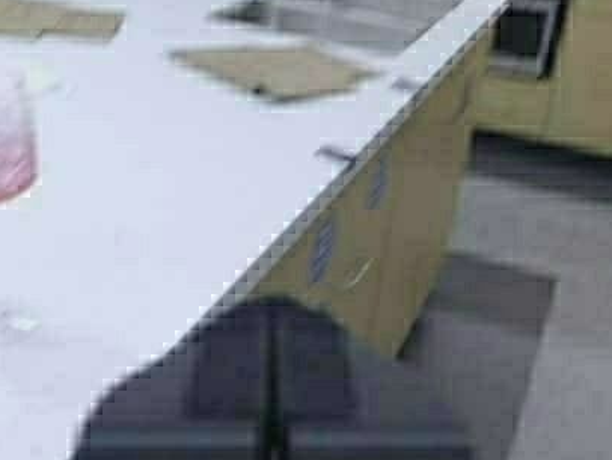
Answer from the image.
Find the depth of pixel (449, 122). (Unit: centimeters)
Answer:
Estimated at 220 centimeters.
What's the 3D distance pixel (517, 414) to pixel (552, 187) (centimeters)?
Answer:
It's about 152 centimeters.
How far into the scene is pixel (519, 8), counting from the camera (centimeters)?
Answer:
Maybe 370 centimeters.
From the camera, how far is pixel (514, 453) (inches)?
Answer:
About 86 inches.
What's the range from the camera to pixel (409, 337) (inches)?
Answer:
Maybe 101 inches.
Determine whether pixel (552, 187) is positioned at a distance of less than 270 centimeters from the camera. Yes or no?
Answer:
No.
